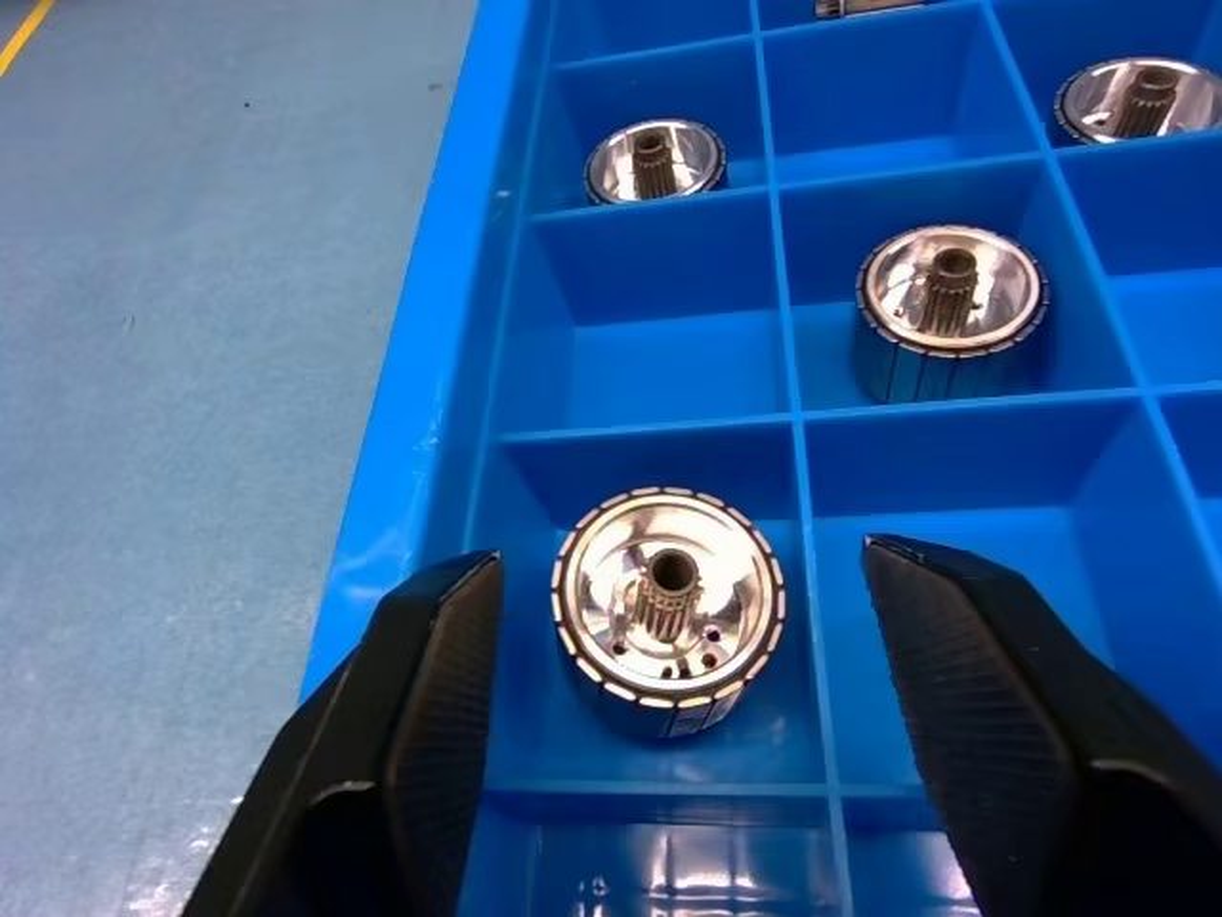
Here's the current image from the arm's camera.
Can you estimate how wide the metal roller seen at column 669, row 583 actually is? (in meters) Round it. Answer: Around 0.04 meters
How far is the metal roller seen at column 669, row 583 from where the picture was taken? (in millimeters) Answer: Around 133 millimeters
